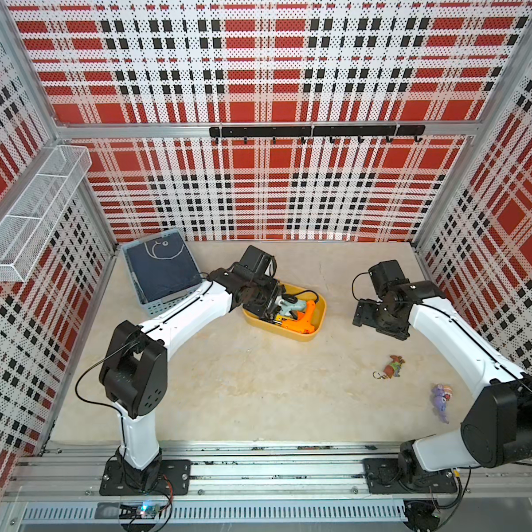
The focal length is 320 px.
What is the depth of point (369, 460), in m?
0.766
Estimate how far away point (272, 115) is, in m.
0.903
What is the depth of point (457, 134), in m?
0.960
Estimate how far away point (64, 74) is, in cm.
82.0
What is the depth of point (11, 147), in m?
0.767
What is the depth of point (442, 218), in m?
1.136
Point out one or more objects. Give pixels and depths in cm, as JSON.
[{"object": "red green toy keychain", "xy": [393, 369], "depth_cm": 90.4}, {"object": "white wire mesh shelf", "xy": [14, 248], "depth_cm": 70.4}, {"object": "dark blue folded cloth", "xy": [161, 267], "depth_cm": 108.2}, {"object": "aluminium base rail", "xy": [231, 484], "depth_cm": 74.2}]
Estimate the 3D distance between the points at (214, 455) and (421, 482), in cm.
46.5
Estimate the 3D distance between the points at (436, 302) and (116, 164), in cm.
95.7
